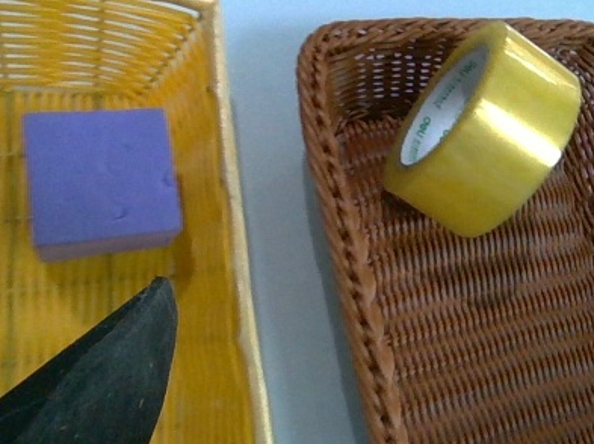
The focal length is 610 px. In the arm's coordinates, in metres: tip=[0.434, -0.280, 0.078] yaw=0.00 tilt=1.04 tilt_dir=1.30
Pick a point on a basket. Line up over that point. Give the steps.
Basket: pixel (525, 394)
Spot straight below the gripper: (172, 410)
Offset right in the picture ≈ 0.210 m
Offset up in the picture ≈ 0.018 m
Picture right, in the arm's axes = (cos(yaw), sin(yaw)) = (cos(0.00), sin(0.00)) = (1.000, 0.000)
Picture up, in the arm's axes = (-sin(yaw), cos(yaw)) = (0.000, 1.000)
Move = offset right × picture right + offset up × picture up = 0.210 × (1.000, 0.000) + 0.018 × (0.000, 1.000) = (0.210, 0.018) m
Goal = tip + move = (0.434, -0.280) + (0.210, 0.018) = (0.644, -0.262) m
Length of the move = √(0.210² + 0.018²) = 0.211 m
Already lined up (within 0.02 m)? 0.211 ≥ 0.02, so no
